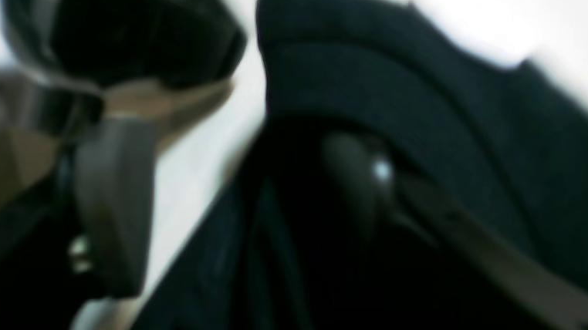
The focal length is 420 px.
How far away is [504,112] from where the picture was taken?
0.154m

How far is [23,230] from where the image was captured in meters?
0.068

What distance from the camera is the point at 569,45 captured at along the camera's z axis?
0.172 m

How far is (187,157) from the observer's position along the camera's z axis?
0.489 feet

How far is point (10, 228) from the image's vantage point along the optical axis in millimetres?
68

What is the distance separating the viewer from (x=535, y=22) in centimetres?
17.4

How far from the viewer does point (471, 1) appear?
174mm

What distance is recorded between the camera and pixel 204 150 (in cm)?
15.0

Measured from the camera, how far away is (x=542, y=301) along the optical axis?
0.203 ft
